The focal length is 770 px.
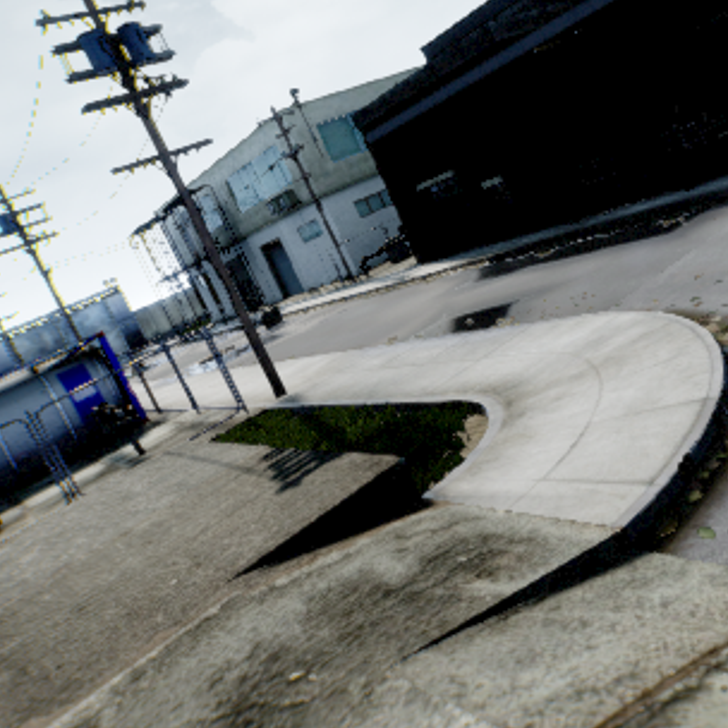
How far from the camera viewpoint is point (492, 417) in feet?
32.6

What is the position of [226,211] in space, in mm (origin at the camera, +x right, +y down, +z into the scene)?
(-9016, -10590, 53416)

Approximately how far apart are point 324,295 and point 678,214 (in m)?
25.0

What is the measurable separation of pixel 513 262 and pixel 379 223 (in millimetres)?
21575

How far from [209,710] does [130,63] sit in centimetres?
1432

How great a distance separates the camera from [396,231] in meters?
44.8

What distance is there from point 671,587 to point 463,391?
676cm

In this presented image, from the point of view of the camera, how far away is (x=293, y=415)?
16456 mm

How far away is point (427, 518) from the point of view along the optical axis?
7.76 metres

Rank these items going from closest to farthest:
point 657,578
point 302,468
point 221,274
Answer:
point 657,578, point 302,468, point 221,274

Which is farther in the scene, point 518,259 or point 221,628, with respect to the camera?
point 518,259

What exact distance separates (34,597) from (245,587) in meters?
4.10

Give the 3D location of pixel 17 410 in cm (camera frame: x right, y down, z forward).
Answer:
(-935, 111, 2335)

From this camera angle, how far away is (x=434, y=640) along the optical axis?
5113 millimetres

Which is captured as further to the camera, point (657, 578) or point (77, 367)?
point (77, 367)

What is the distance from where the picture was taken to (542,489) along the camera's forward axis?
24.0 feet

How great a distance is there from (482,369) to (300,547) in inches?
212

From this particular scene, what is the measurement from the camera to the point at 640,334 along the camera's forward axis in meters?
10.3

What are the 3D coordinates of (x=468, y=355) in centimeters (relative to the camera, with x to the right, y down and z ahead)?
(194, -19, 1378)

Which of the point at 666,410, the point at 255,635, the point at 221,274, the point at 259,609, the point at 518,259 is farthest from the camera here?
the point at 518,259

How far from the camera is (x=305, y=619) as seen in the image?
6.13m

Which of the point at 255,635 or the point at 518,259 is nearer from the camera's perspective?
the point at 255,635

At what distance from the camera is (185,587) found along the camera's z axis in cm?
797
